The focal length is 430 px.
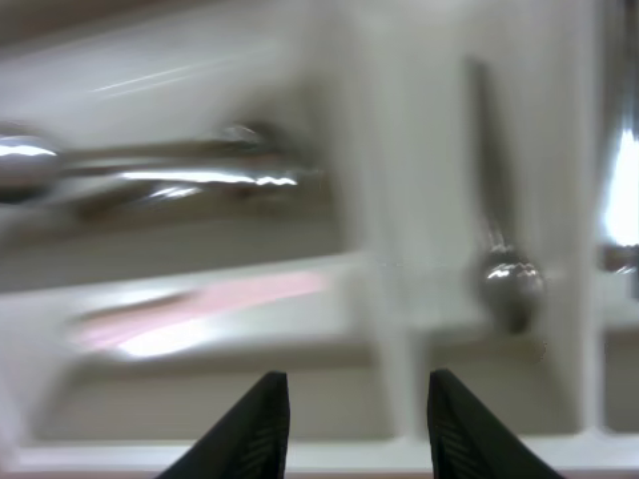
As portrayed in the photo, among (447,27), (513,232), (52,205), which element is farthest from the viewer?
(52,205)

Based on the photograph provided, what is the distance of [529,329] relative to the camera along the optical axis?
221 millimetres

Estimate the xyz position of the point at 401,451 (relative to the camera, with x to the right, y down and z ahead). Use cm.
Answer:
(4.0, 10.4, 20.9)

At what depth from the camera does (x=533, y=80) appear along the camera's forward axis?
0.178 meters

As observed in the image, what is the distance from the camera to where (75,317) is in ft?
0.981

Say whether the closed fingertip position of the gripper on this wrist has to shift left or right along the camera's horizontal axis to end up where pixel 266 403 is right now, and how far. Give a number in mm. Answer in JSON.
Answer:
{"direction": "left", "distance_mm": 18}

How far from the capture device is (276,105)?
0.212 metres

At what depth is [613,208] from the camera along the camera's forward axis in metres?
0.188

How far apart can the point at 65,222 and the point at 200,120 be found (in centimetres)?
11.3

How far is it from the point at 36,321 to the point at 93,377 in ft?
0.174

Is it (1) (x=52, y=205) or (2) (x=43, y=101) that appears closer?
(2) (x=43, y=101)

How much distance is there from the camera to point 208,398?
0.273 m

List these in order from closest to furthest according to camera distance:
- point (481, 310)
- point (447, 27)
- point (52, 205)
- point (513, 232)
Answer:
point (447, 27)
point (513, 232)
point (481, 310)
point (52, 205)

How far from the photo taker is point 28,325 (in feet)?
0.957

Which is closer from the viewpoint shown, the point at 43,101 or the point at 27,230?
the point at 43,101

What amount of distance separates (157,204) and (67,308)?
10.9cm

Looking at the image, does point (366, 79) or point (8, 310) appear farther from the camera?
point (8, 310)

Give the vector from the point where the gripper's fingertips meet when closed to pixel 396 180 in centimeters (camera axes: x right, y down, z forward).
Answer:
(2.9, -6.3, 11.5)

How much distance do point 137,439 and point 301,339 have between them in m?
0.109

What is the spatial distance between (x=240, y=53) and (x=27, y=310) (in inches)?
8.47

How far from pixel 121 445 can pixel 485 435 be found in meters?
0.257

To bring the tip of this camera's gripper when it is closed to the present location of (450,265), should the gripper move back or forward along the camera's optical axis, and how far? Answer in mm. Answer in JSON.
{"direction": "forward", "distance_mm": 125}

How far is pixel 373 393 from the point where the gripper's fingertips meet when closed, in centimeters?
15.3

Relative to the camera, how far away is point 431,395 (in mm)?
89

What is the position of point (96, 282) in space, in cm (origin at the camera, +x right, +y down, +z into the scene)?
(-10.8, 2.1, 22.2)

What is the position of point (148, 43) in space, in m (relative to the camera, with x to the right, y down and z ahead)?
(-0.082, -0.095, 0.216)

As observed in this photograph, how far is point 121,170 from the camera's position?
24.8 centimetres
